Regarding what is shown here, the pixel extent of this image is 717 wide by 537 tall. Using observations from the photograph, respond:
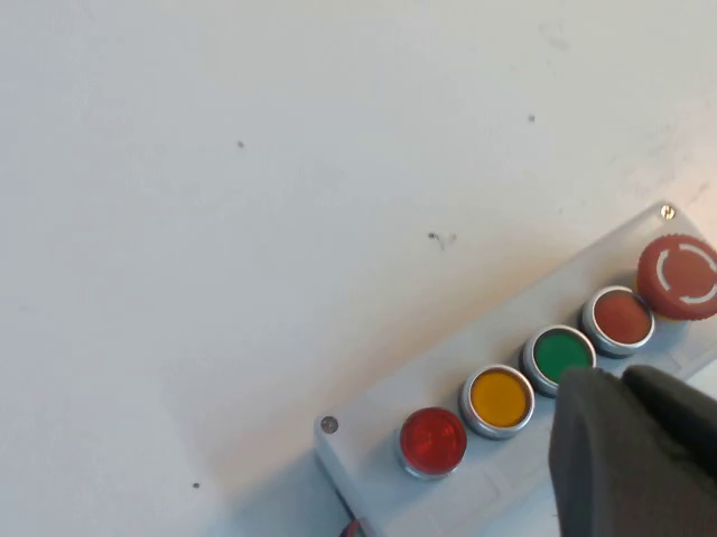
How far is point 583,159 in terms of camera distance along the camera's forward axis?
1.378ft

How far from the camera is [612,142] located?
1.396 feet

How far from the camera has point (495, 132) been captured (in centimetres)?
42.5

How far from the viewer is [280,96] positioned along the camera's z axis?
16.86 inches

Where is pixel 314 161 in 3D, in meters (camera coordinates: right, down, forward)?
(-0.022, -0.071, 0.412)

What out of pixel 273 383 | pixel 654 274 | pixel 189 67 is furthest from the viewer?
pixel 189 67

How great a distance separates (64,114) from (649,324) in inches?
13.71

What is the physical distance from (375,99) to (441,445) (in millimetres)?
250

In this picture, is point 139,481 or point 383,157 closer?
point 139,481

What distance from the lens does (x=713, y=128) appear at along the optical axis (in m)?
0.433

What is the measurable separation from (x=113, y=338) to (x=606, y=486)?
32.4cm

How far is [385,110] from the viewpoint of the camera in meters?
0.428

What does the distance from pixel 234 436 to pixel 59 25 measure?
11.57 inches

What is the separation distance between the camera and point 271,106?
42.5cm

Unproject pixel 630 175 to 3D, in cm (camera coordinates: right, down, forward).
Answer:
(16.9, -6.2, 41.6)

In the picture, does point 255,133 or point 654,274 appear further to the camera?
point 255,133

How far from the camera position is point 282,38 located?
0.446m

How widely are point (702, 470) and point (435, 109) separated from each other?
370mm

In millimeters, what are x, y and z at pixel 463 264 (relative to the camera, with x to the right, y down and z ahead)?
(64, -7, 388)

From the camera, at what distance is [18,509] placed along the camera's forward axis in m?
0.327

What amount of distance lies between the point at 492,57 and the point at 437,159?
0.089m

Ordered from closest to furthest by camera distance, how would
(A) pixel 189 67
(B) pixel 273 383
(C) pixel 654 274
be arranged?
(C) pixel 654 274, (B) pixel 273 383, (A) pixel 189 67
